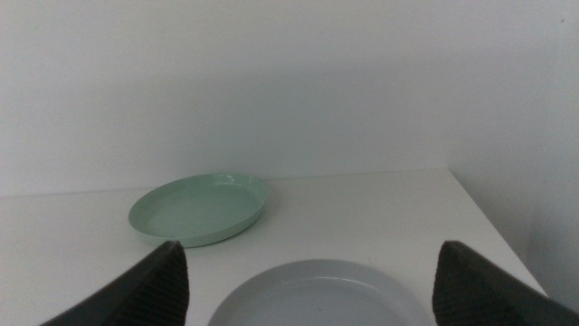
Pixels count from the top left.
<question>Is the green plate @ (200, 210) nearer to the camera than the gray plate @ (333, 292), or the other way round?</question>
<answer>gray plate</answer>
